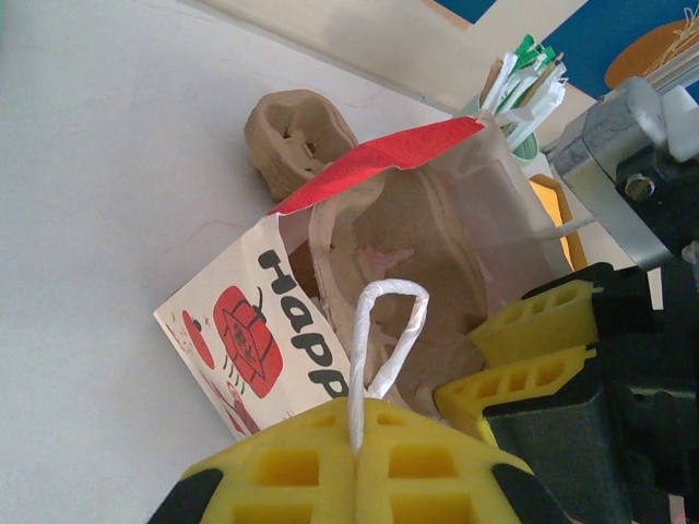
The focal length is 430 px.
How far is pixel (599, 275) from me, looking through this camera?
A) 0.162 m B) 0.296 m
A) 0.162 m
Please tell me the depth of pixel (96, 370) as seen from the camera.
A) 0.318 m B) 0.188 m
A) 0.318 m
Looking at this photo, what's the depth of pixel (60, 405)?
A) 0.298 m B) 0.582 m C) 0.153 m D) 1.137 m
A) 0.298 m
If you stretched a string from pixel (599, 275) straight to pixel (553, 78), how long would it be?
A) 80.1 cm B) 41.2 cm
B) 41.2 cm
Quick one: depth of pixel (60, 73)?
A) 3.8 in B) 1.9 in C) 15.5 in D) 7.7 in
C) 15.5 in
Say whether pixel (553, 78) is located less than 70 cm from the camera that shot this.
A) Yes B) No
A) Yes
